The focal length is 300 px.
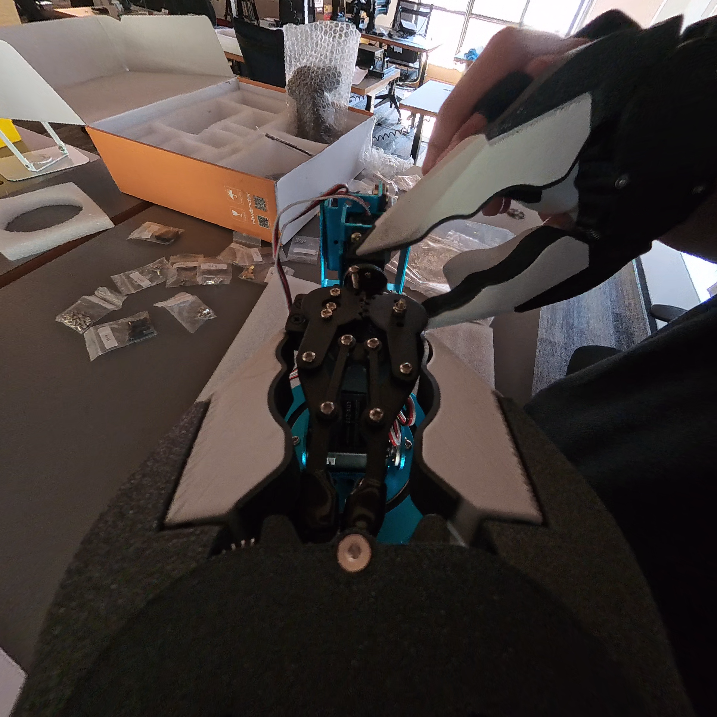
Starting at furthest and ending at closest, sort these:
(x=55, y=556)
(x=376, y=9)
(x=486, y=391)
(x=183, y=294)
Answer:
(x=376, y=9), (x=183, y=294), (x=55, y=556), (x=486, y=391)

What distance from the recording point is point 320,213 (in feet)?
0.566

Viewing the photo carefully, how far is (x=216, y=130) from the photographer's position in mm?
469

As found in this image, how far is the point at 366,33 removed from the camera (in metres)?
3.188

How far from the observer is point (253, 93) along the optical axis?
1.889ft

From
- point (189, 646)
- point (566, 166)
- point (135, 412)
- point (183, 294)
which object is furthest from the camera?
point (183, 294)

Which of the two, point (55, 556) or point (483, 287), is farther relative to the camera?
point (55, 556)

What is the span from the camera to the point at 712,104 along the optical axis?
4.52 inches

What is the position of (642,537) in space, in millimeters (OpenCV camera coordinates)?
(121, 77, 128)

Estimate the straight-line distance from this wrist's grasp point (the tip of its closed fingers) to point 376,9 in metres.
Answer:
4.971

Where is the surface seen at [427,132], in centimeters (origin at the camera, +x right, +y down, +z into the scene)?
(85.3, -278.1, 370.6)

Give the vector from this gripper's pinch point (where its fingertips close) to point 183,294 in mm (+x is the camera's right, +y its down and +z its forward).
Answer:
(-208, -61, 204)

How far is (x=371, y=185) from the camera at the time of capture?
1.784ft

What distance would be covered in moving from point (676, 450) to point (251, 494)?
17.7 cm

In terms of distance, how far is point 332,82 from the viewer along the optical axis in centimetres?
51.4

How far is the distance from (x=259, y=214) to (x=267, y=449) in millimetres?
397

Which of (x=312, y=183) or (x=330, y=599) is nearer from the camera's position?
(x=330, y=599)

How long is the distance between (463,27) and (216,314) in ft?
20.255

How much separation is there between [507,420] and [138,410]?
0.305m

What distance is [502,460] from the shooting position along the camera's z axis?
2.85 inches

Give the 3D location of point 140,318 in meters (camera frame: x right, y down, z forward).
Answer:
(-0.238, -0.043, 0.328)

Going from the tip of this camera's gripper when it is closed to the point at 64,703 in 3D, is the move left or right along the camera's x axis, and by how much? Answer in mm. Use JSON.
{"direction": "left", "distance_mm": 38}

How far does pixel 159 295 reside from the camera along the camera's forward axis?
352 millimetres

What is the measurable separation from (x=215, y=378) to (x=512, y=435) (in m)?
0.281

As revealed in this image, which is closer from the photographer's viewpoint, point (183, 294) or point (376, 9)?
point (183, 294)

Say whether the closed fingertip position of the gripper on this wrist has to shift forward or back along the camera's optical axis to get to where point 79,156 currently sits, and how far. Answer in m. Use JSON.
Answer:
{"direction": "forward", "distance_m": 0.842}
